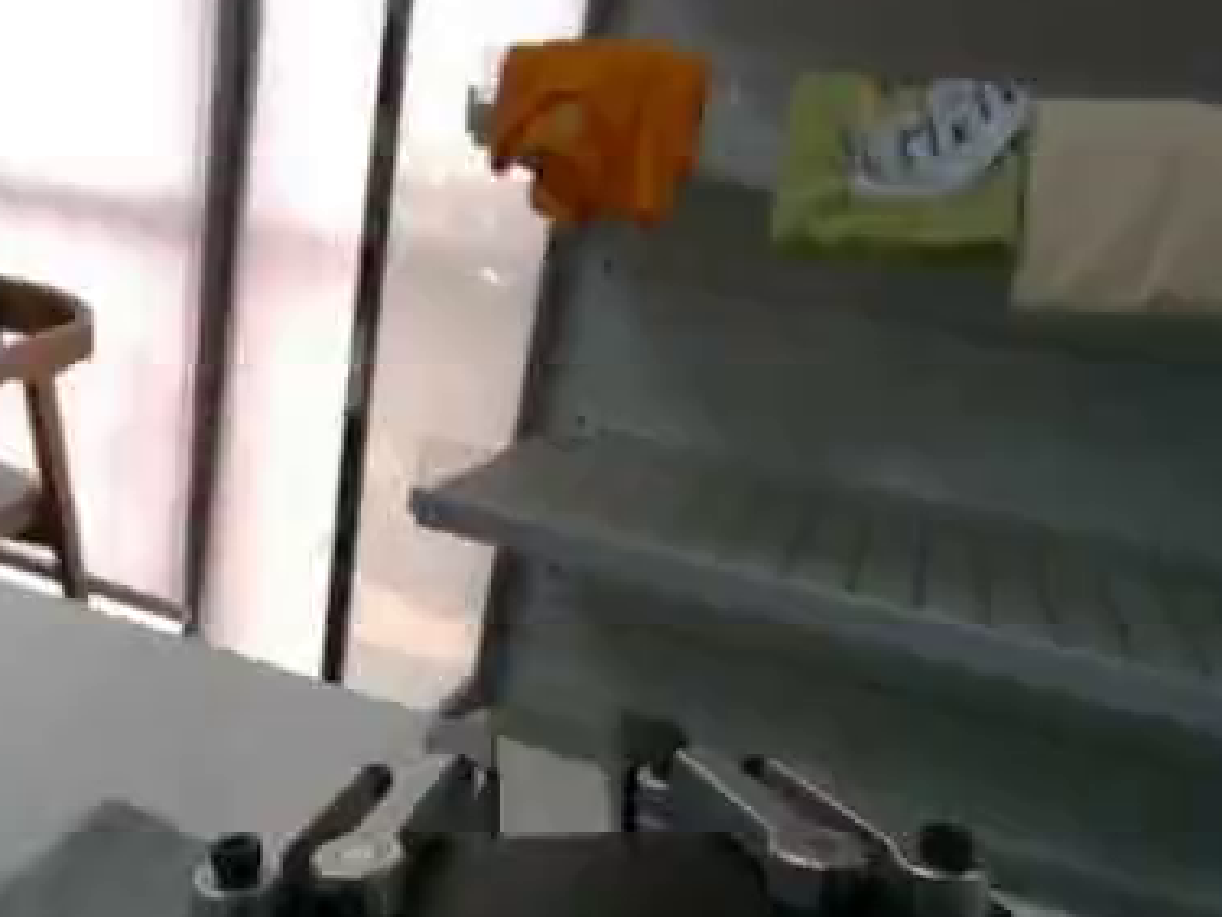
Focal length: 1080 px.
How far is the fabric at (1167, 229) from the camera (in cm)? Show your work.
True size ≈ 15.4 cm
Edge pixels: (1165, 314), (1172, 102)
Size in the image = √((1172 - 1165)² + (314 - 102)²) = 212 px
Depth = focal length · true size / size in the image = 1080 · 15.4 / 212 = 78.5 cm
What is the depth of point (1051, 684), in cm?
87.0
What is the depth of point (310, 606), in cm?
188.8
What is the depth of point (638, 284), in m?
1.32
